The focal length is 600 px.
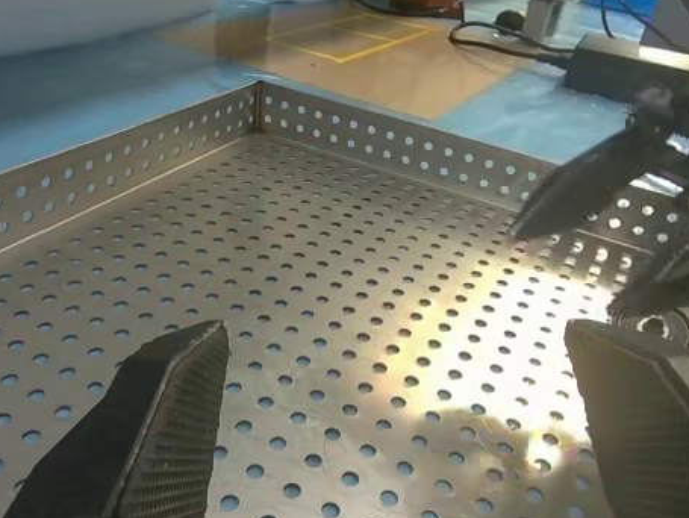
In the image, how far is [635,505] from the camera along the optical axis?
8.1 centimetres

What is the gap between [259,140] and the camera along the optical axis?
457mm

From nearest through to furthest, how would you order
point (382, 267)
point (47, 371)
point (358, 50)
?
point (47, 371) < point (382, 267) < point (358, 50)

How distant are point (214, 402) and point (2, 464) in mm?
145

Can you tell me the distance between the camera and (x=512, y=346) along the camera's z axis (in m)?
0.28

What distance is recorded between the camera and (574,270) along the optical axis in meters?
0.35

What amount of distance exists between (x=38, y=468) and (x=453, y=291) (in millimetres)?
266

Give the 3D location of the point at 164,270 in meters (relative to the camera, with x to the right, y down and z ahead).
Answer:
(-0.090, 0.006, 0.298)

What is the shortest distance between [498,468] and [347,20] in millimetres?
778

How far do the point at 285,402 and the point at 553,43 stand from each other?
2.740 ft

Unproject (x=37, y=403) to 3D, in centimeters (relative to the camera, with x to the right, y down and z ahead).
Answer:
(-11.4, 5.4, 21.7)

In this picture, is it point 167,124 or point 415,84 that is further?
point 415,84

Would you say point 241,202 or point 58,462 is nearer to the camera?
point 58,462

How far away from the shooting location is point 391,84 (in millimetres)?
629

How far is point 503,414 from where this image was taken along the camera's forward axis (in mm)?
240

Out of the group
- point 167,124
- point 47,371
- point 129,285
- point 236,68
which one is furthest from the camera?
point 236,68

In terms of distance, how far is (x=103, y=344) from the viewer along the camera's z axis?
0.811 feet

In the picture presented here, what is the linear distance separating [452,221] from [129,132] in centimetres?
20.3

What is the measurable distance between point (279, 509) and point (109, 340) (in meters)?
0.11

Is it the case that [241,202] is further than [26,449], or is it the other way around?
[241,202]

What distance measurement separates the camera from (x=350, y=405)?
235 millimetres

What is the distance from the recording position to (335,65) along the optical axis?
65.9 cm

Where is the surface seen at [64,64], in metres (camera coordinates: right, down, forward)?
(-0.258, -0.180, 0.552)
